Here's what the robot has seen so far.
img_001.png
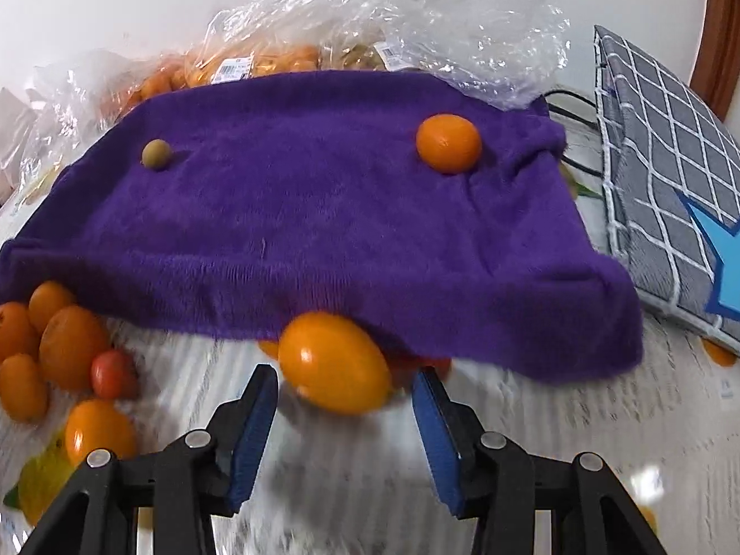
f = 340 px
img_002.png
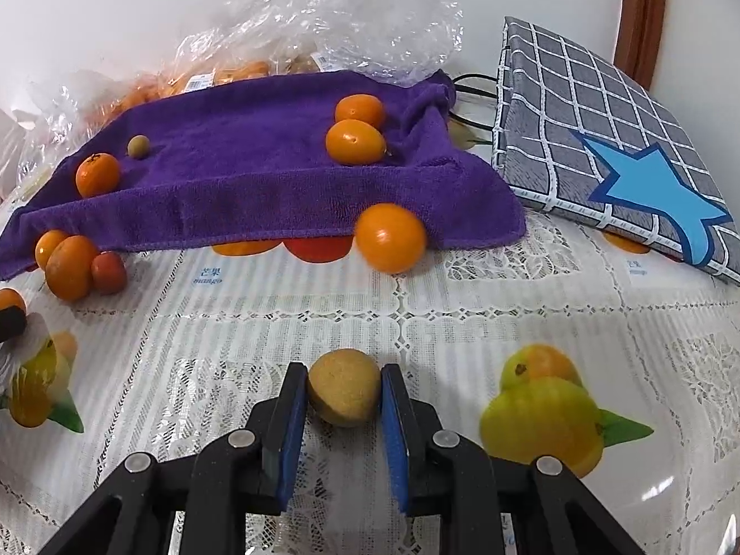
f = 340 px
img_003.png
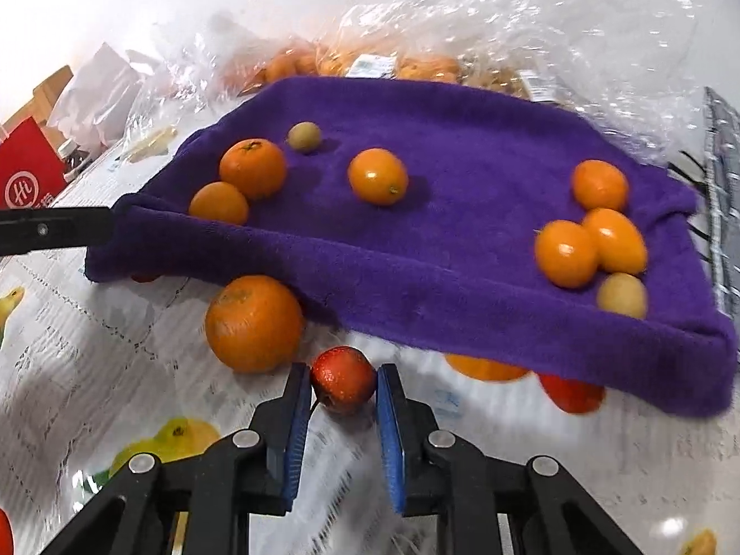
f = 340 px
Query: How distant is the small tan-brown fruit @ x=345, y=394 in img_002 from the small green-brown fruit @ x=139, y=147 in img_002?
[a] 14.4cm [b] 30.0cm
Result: [b]
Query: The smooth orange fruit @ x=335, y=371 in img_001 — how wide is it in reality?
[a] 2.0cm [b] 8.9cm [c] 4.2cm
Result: [c]
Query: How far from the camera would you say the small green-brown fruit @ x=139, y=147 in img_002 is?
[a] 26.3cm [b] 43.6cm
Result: [a]
